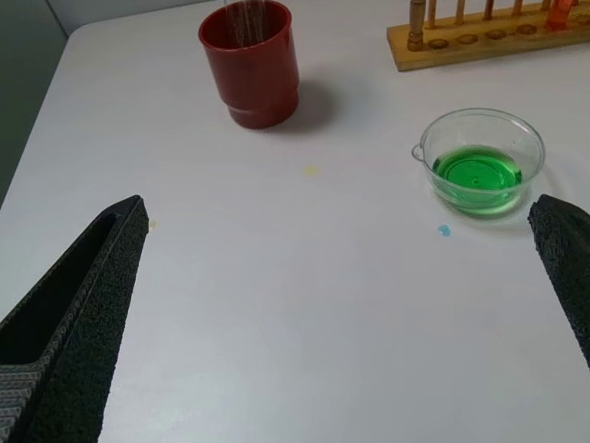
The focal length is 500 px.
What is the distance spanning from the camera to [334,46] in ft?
1.771

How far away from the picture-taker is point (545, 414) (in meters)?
0.282

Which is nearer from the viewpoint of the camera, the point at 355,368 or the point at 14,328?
the point at 14,328

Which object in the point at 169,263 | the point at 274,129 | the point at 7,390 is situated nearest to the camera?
the point at 7,390

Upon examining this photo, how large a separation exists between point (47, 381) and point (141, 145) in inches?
17.06

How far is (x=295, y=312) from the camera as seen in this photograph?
347mm

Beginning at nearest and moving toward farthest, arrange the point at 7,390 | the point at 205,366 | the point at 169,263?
the point at 7,390 < the point at 205,366 < the point at 169,263

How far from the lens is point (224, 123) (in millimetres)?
485

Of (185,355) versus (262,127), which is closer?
(185,355)

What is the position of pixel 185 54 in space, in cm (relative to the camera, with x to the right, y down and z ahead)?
(-12.6, -19.2, 57.2)

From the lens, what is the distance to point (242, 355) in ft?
1.097

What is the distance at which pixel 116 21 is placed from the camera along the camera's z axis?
645mm

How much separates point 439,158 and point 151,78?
33.2 centimetres

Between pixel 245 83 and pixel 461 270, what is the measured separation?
236 millimetres

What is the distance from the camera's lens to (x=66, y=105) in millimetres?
544

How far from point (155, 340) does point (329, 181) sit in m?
0.187

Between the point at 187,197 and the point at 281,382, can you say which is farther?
the point at 187,197

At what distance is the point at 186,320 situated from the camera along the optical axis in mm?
357

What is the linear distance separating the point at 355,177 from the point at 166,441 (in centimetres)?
24.5

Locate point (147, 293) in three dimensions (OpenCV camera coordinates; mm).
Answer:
(-112, 55, 376)

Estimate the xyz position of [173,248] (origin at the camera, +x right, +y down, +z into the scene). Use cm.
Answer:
(-9.7, 2.2, 39.9)

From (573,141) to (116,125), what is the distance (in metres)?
0.427

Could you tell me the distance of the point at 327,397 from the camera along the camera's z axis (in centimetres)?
30.9
